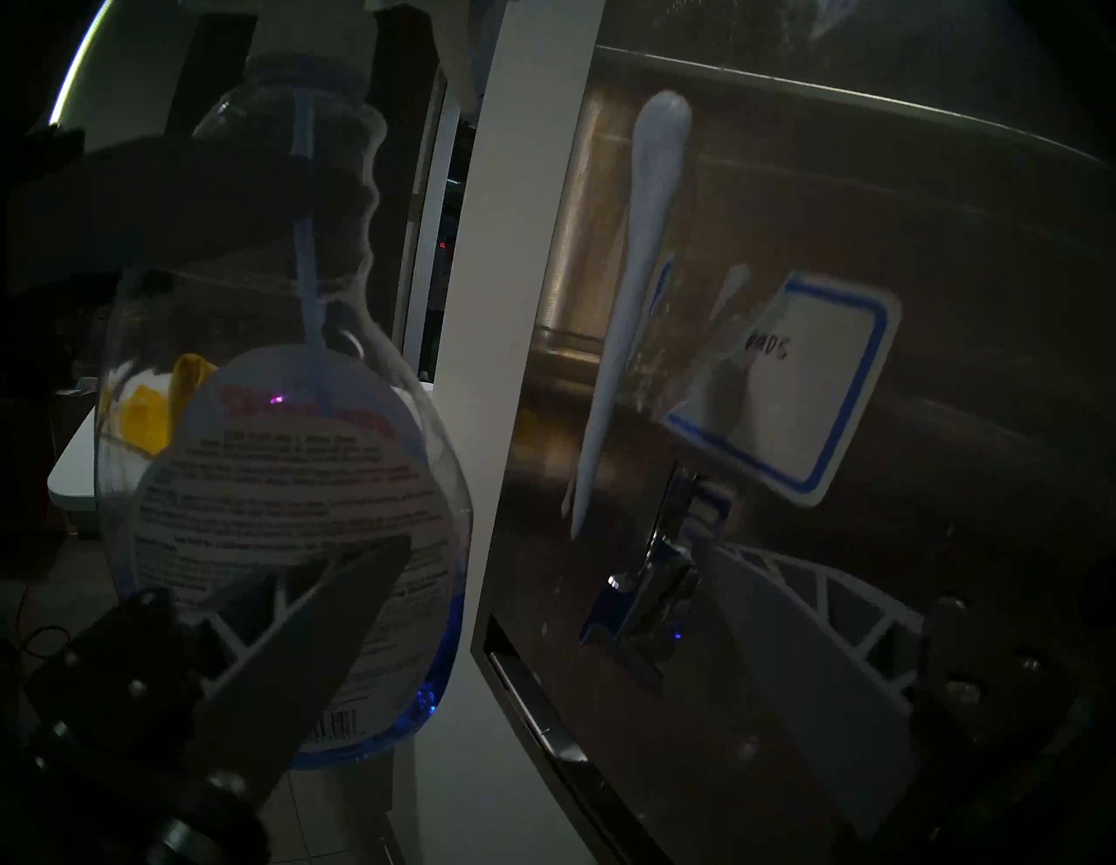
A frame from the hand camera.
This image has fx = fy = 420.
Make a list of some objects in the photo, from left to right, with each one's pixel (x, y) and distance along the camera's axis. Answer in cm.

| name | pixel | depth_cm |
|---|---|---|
| yellow object | [190, 370] | 8.6 |
| clear spray bottle | [254, 413] | 8.9 |

